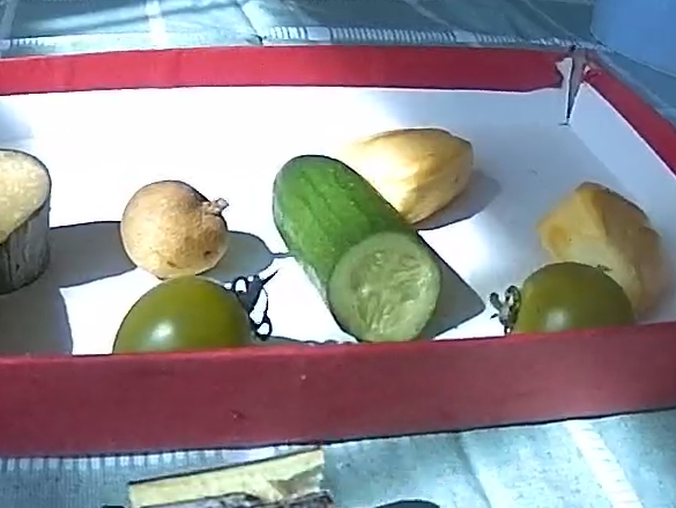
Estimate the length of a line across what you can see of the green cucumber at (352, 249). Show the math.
True span ~ 3.1 cm
Opposite edges: (314, 282), (397, 211)
Apparent span = sqrt((397 - 314)**2 + (282 - 211)**2) = 109 px
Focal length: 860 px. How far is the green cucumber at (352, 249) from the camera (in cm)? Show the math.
Distance = focal length * true span / apparent span = 860 * 3.1 / 109 = 24.5 cm
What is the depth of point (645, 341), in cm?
19.8
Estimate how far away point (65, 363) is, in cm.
18.0
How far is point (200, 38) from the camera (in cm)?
46.7
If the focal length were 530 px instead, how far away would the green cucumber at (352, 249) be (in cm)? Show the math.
Distance = focal length * true span / apparent span = 530 * 3.1 / 109 = 15.1 cm
